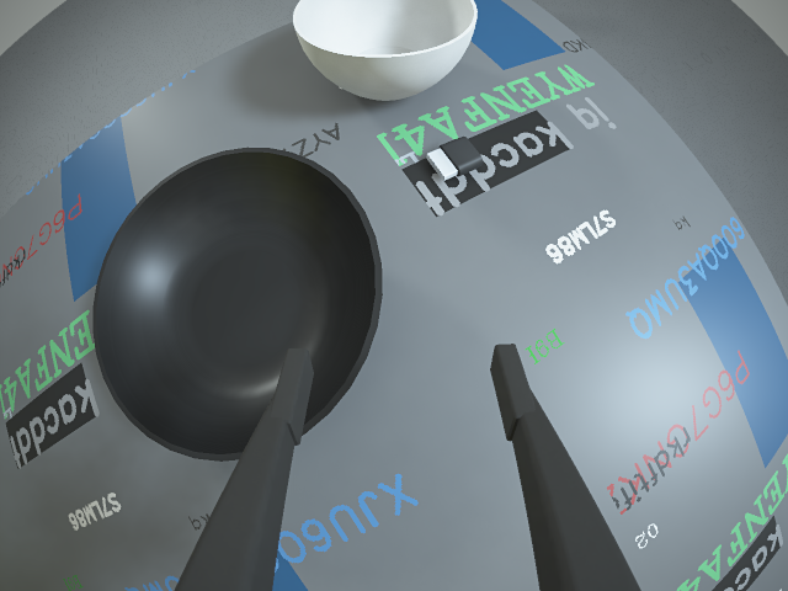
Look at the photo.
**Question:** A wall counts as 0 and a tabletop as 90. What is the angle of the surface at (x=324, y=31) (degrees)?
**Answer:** 24

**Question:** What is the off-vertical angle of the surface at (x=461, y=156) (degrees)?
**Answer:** 89

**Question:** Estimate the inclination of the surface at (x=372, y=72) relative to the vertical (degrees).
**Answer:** 7

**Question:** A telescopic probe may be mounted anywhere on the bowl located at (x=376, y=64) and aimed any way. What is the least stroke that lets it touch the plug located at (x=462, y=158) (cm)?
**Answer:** 4

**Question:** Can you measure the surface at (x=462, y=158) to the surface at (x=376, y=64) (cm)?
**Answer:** 7

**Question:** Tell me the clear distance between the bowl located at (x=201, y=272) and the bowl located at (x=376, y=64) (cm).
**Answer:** 6

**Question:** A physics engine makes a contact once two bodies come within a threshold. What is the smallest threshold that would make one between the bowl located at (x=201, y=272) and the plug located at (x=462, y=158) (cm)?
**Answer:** 7

